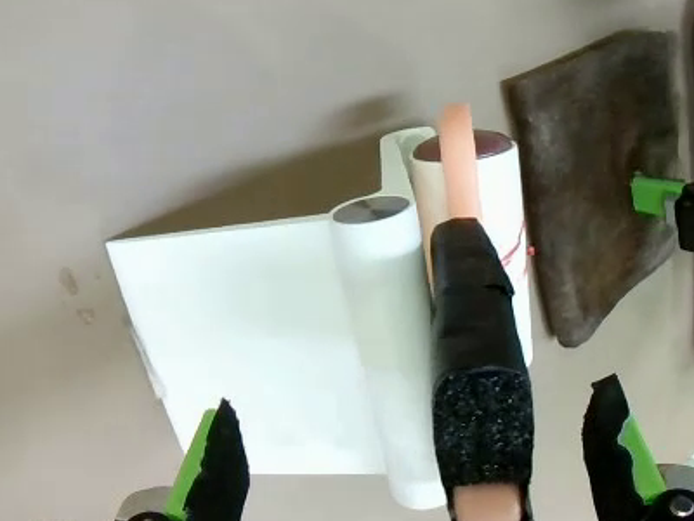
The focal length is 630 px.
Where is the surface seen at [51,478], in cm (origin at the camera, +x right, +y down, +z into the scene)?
(-11.4, 8.6, 21.8)

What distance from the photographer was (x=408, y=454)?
0.200 m

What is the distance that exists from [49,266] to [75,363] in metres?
0.038

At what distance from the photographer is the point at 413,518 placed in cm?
33.7

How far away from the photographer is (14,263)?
0.645ft

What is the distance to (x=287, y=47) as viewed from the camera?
0.777 feet

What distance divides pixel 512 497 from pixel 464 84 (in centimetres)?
21.3

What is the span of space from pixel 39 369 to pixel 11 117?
0.293ft

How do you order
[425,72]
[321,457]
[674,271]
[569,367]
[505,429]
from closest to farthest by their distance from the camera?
[505,429]
[321,457]
[425,72]
[569,367]
[674,271]

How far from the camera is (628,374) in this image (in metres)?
0.443

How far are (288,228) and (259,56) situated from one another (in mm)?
80

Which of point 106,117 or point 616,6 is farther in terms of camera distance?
point 616,6

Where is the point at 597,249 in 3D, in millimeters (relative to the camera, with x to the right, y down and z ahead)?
(152, -5, 364)

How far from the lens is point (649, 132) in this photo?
372 millimetres

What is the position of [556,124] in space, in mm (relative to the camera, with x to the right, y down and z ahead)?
(112, -72, 319)

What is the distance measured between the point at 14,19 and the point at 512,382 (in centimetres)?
18.5

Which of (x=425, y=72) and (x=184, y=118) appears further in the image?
(x=425, y=72)

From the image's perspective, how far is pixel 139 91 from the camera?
8.22 inches

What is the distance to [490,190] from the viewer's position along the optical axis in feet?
0.767

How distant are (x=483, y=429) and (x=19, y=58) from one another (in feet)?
0.587

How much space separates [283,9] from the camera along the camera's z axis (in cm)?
23.2

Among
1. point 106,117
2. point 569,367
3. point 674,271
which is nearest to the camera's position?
point 106,117

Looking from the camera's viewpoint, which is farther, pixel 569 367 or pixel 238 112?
pixel 569 367
